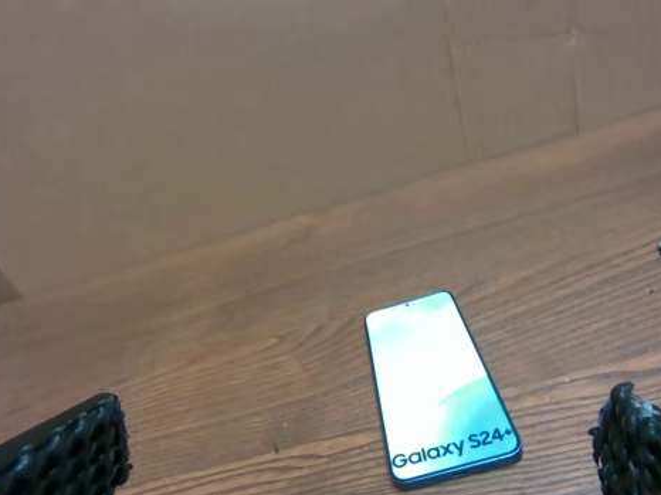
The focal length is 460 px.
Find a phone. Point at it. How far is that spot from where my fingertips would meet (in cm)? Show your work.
Where the fingertips would meet: at (344, 419), depth ≈ 9.5 cm
Phone: at (453, 438), depth ≈ 26.5 cm
Ahead = object depth - fingertip depth = 26.5 - 9.5 = 17.0 cm
Right of the fingertips ≈ 6.1 cm
Down from the fingertips ≈ 7.1 cm
Straight-line distance = √(ahead² + right² + down²) = √(17.0² + 6.1² + 7.1²) = 19.4 cm
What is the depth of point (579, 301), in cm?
34.1
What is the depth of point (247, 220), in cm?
63.1
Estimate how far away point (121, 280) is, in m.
0.62
